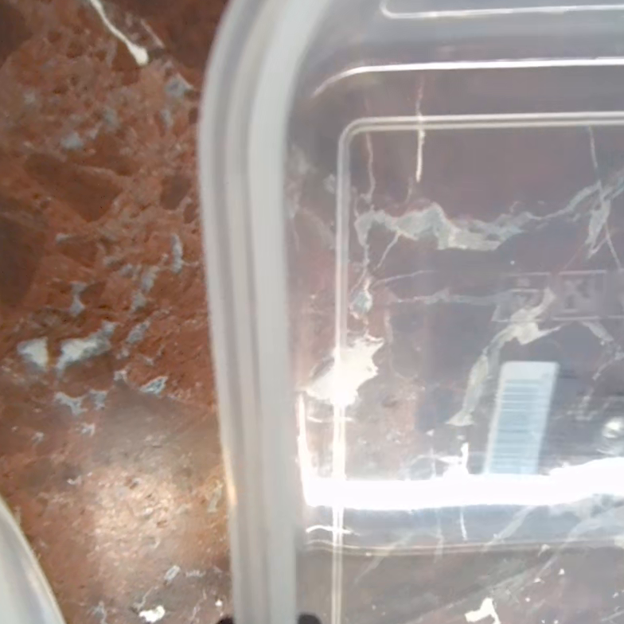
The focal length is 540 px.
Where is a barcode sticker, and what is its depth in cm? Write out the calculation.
Location: (524, 394)
Edges: (510, 474), (530, 361)
Size in the image = √((530 - 510)² + (474 - 361)²) = 115 px
Physical size ≈ 3.2 cm
Distance = focal length × physical size / size in the image = 540 × 3.2 / 115 = 15.0 cm
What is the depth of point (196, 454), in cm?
12.9
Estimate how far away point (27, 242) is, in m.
0.105
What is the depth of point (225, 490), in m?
0.135
